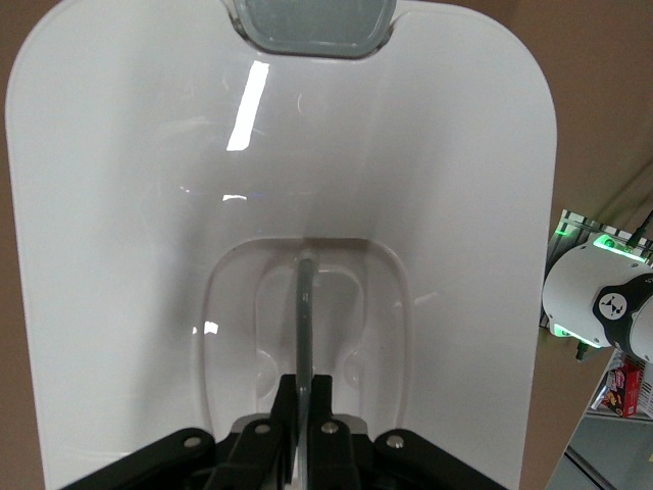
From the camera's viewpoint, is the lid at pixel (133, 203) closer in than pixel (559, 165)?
Yes
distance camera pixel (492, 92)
Roughly 18.1 cm
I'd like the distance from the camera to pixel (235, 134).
Roughly 18.2 cm
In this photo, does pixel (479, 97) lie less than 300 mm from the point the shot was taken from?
Yes
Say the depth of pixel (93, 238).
Roughly 17.5 cm
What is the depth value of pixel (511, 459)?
Roughly 21.1 cm
